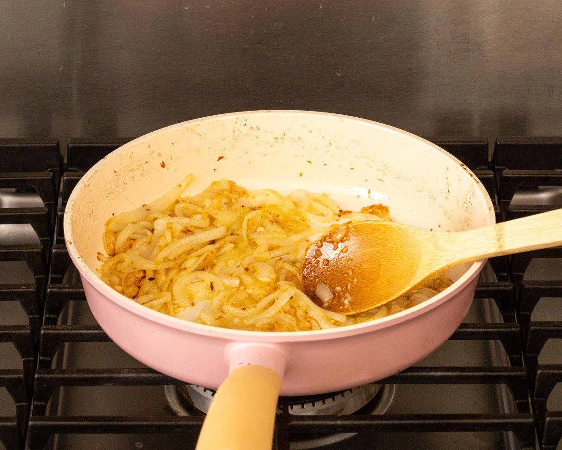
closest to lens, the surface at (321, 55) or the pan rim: the pan rim
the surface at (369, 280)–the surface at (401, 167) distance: 0.134 metres
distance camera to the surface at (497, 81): 0.763 metres
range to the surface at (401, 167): 0.744 metres
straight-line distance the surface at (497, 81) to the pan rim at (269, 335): 0.354 metres
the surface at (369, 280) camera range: 0.649 metres
